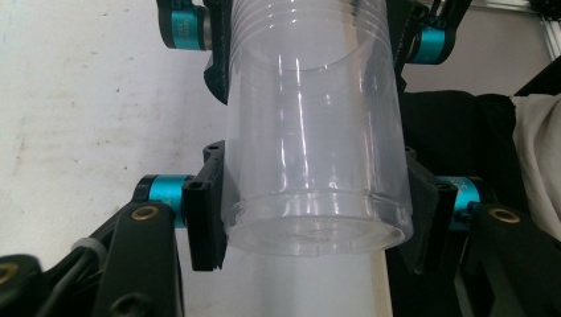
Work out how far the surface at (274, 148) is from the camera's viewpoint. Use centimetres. approx. 7.2 centimetres
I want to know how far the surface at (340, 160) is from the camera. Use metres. approx. 0.069 metres
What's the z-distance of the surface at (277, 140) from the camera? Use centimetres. approx. 7.2 centimetres
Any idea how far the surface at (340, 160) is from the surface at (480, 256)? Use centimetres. approx. 3.9 centimetres
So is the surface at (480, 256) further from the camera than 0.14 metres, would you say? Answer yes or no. no
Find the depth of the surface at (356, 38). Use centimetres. approx. 8.2 centimetres
